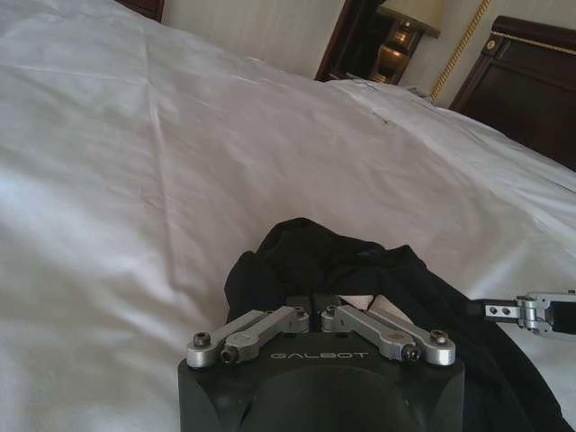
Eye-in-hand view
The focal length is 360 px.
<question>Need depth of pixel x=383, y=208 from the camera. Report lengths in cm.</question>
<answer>51.8</answer>
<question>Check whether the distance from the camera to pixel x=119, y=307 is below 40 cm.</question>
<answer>Yes</answer>
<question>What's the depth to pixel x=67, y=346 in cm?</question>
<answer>18.0</answer>
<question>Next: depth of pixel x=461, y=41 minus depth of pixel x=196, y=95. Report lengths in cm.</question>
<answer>153.1</answer>
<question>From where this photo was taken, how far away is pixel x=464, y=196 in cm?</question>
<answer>76.9</answer>
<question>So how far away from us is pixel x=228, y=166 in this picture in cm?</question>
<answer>42.6</answer>
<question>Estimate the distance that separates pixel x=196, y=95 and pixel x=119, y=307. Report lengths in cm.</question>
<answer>48.7</answer>
